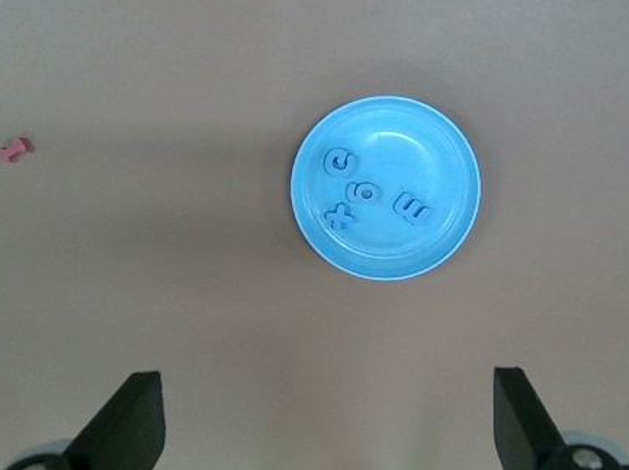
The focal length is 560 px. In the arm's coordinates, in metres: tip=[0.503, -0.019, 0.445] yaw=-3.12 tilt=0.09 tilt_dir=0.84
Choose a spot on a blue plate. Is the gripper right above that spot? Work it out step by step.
Blue plate: pixel (385, 179)
Spot straight below the gripper: (374, 156)
Gap right in the image ≈ 0.011 m
Gap up in the image ≈ -0.025 m
Image right, in the arm's axes = (cos(yaw), sin(yaw)) = (cos(-3.12), sin(-3.12)) = (-1.000, -0.022)
Image up, in the arm's axes = (-sin(yaw), cos(yaw)) = (0.022, -1.000)
Move = gap right * image right + gap up * image up = 0.011 * (-1.000, -0.022) + (-0.025) * (0.022, -1.000) = (-0.012, 0.025) m
Target = tip + move = (0.503, -0.019) + (-0.012, 0.025) = (0.491, 0.006) m
Distance to move = sqrt((-0.012)^2 + 0.025^2) = 0.028 m
Lined up (within 0.02 m)? 0.028 >= 0.02, so no
